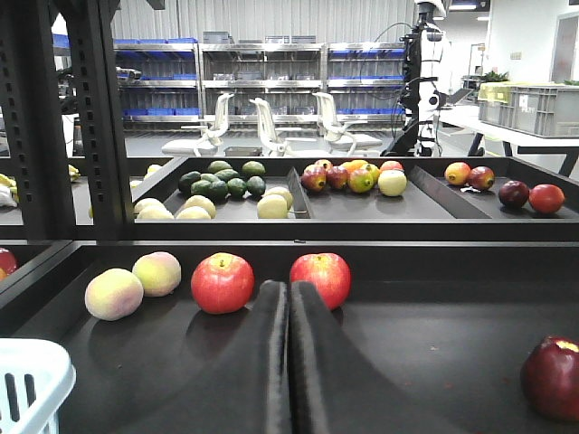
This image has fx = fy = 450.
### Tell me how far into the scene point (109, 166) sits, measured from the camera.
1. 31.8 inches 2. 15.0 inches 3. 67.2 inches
1.

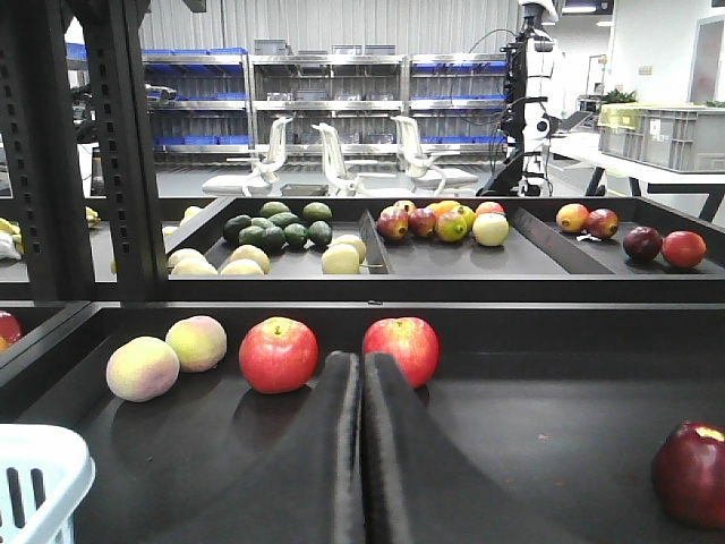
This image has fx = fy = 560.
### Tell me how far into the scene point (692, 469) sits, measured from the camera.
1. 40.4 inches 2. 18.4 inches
2.

